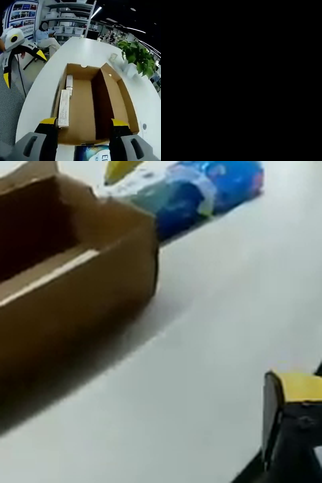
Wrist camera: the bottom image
1. Distance from the white table at (252,286) to the soft blue-and-white pack at (201,187), in millimetres? Return JSON.
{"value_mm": 152}
2. From this vantage point, how far off is point (282,270), in millimetres? Return JSON.
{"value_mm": 376}
3. Can you tell if the white table at (252,286) is closer to the camera than the soft blue-and-white pack at (201,187)? Return JSON.
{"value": true}
4. Figure out whether point (249,319) or point (118,461) is nearer the camera. Return JSON.
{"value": "point (118,461)"}
